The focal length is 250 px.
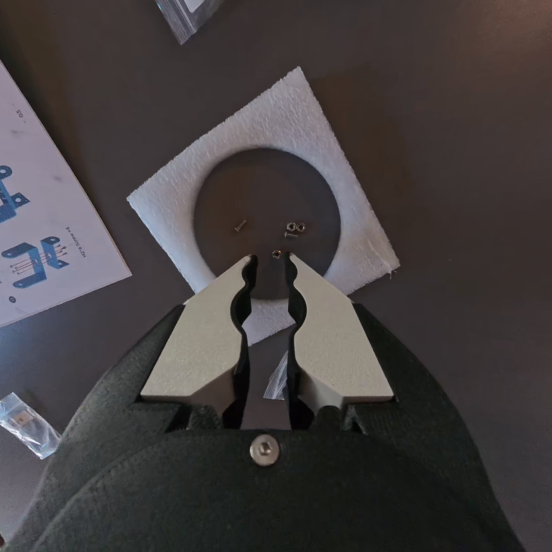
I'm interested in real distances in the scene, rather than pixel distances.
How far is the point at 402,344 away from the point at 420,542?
14.6cm

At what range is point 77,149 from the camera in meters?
0.148

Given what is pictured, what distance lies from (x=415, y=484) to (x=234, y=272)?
0.091 m

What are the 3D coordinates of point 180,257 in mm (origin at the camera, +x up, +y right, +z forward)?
(11, -58, 148)

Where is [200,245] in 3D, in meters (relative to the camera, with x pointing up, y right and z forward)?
(0.020, -0.049, 0.160)

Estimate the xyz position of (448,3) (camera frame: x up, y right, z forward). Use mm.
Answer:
(132, 84, 122)

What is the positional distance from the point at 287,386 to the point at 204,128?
165mm

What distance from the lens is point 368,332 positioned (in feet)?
0.270

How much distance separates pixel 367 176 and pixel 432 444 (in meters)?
0.132

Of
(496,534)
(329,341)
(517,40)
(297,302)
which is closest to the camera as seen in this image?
(496,534)

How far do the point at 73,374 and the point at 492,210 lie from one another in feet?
1.026

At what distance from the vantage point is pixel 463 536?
0.040m

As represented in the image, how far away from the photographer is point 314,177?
14.5cm

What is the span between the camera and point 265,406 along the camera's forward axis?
190 millimetres

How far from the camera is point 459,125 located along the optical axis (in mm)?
135

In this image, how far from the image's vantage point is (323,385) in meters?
0.066

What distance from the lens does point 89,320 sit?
0.585 ft

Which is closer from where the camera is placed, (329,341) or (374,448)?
(374,448)

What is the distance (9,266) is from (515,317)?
0.342 m

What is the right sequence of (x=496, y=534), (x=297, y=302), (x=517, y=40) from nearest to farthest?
(x=496, y=534) < (x=297, y=302) < (x=517, y=40)

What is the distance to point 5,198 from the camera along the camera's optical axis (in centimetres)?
15.4

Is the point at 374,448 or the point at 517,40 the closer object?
the point at 374,448

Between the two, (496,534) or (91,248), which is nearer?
(496,534)
